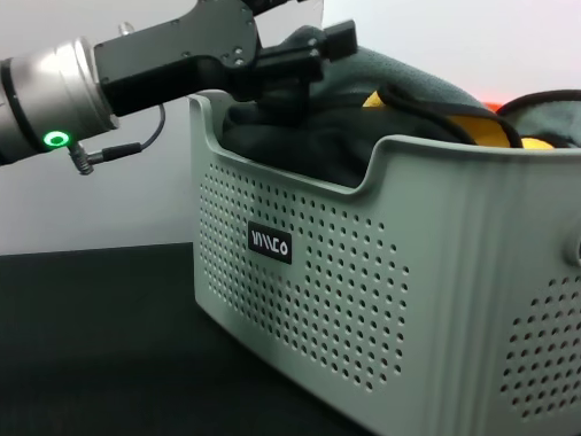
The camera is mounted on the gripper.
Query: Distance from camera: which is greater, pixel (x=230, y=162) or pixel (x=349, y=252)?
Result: pixel (x=230, y=162)
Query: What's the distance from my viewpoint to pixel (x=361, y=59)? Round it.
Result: 0.47 meters
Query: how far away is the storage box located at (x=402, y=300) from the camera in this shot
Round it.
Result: 0.40 meters
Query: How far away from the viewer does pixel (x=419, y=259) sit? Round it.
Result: 0.39 meters
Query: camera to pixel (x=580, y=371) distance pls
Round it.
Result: 0.44 meters
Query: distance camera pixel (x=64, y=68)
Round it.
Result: 0.38 meters
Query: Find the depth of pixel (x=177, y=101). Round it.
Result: 0.78 meters
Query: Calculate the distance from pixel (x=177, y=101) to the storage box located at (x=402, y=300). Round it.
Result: 0.46 meters
